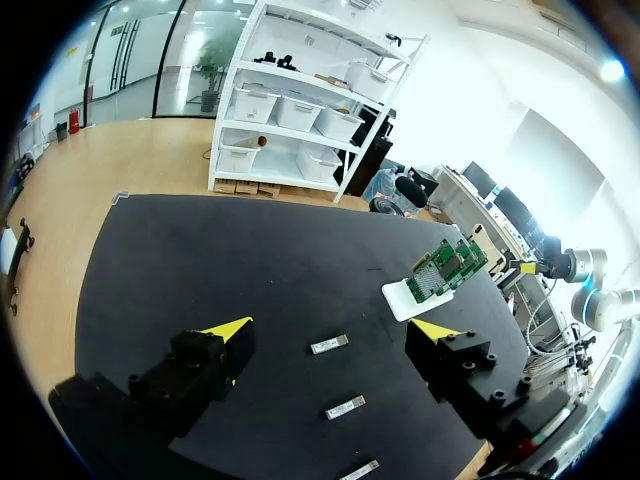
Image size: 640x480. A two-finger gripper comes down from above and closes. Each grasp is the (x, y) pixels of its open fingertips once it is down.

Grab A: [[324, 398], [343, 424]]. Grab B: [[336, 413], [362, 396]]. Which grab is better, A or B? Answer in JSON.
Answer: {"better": "A", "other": "finger_hits_object"}

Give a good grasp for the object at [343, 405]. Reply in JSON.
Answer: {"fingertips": [[315, 421], [368, 393]]}

